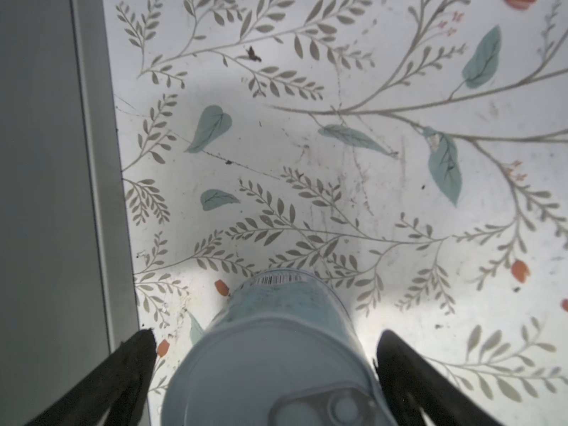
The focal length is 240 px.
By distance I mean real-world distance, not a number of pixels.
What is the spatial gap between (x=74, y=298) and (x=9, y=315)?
26mm

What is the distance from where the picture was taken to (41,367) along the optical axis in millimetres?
89

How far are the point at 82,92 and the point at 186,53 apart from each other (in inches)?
2.40

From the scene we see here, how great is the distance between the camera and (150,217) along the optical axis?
139 millimetres

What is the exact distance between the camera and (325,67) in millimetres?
134

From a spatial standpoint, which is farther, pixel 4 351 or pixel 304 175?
pixel 304 175

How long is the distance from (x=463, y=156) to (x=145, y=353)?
169 millimetres

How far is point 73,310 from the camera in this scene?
0.341 ft

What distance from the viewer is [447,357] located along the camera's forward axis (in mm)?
133

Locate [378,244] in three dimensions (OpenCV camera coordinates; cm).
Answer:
(5.0, 1.6, 13.4)

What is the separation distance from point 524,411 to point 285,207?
6.01 inches

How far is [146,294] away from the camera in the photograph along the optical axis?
0.460 ft

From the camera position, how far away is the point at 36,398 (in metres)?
0.086

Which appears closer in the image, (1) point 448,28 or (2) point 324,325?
(2) point 324,325

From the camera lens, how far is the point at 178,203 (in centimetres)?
13.8

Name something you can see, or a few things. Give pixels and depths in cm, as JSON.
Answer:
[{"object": "pale blue can", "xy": [284, 310], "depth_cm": 7.8}, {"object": "floral table", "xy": [343, 166], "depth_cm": 13.4}]

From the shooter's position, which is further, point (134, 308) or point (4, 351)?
point (134, 308)

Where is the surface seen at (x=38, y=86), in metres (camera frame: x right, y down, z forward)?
(-0.111, -0.054, 0.098)
